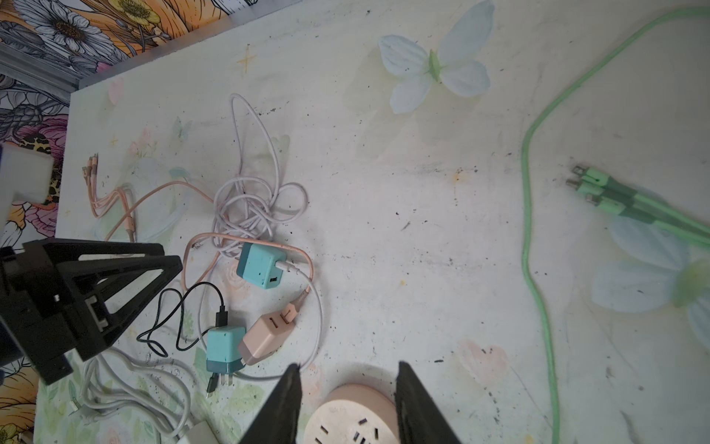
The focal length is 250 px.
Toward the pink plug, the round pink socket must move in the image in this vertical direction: up.
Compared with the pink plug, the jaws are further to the right in the image.
